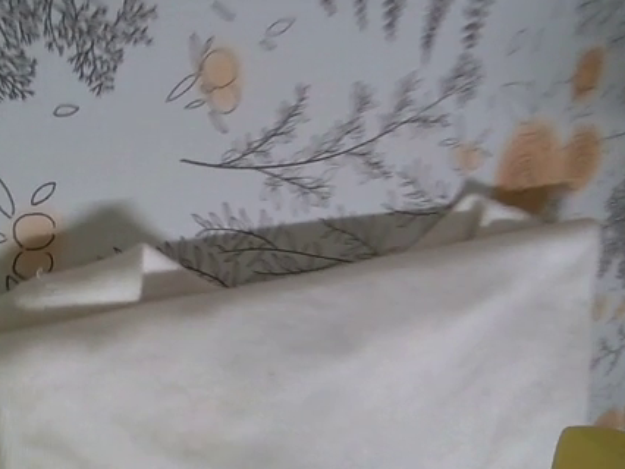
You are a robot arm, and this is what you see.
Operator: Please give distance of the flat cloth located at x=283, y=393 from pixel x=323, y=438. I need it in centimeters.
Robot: About 2.4 centimeters.
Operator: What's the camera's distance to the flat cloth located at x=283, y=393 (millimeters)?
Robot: About 162 millimeters from the camera.
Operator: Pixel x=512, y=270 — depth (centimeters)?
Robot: Around 22.5 centimeters.
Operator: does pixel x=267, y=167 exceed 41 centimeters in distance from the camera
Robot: nope
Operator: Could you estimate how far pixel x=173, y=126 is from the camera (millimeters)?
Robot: I'd estimate 143 millimeters.
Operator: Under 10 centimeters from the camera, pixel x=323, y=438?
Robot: nope
